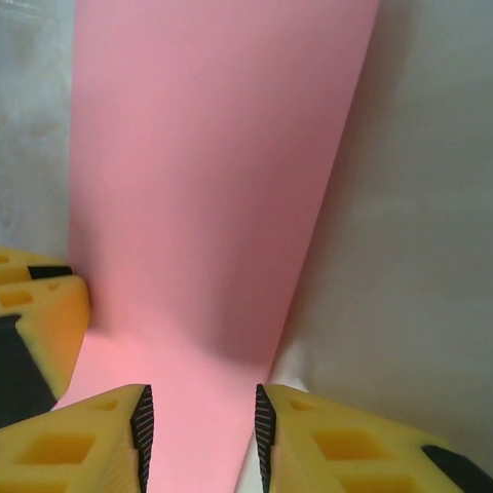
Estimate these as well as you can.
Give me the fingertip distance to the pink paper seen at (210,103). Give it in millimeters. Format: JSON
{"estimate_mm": 73}
